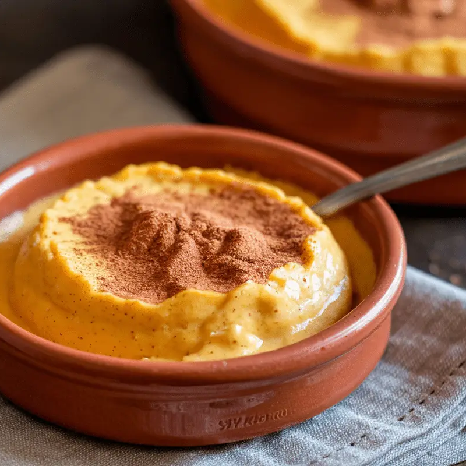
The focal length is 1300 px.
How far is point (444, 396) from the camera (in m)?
0.37
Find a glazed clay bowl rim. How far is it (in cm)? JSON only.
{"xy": [170, 370], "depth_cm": 32.5}
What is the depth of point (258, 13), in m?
0.49
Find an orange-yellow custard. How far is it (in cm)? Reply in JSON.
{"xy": [149, 288], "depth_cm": 35.7}
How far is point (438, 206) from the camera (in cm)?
46.7
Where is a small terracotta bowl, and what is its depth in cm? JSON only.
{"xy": [175, 384], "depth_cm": 32.7}
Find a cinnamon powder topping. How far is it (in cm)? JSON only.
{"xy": [190, 241], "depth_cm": 36.8}
